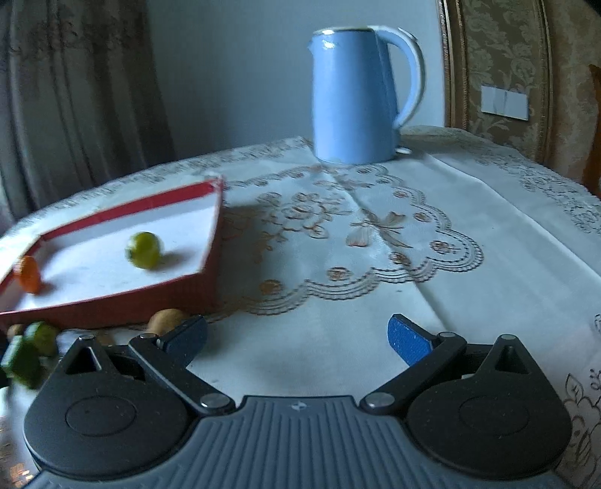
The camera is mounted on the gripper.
**I need the actual distance from the spot at pixel 103,96 to the box near 112,304, not the on-screen one. Report lengths in centimetres. Digits only.**
115.7

